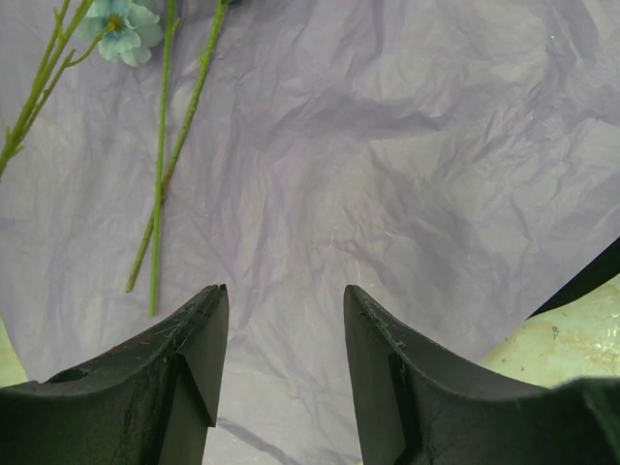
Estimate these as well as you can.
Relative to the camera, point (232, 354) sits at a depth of 319 mm.
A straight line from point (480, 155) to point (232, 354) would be 221 mm long.
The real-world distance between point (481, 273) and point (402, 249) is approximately 46 mm.
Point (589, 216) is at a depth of 214 mm.
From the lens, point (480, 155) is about 235 mm away.
